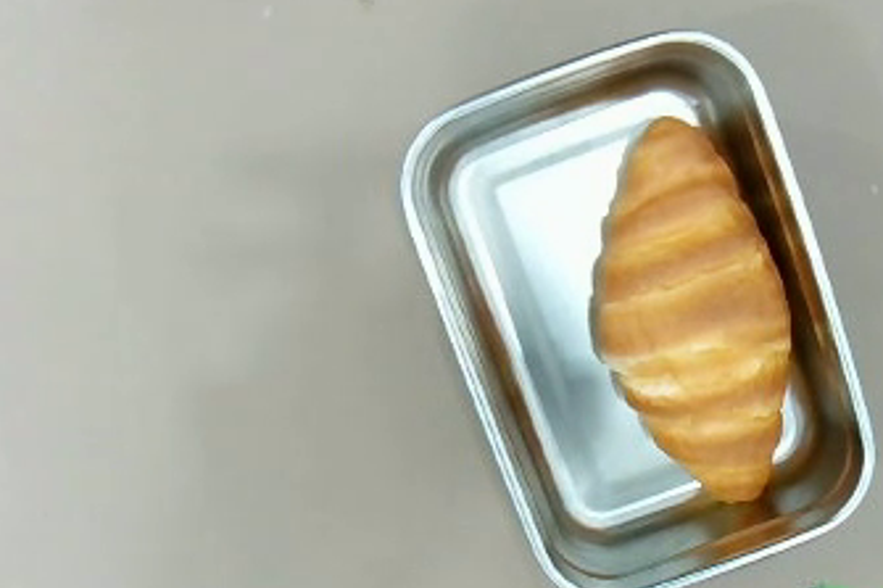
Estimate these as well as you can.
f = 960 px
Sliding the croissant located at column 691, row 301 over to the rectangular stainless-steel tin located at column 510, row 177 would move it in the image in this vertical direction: up.
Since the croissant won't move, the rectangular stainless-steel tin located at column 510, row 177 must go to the right in the image to meet it.
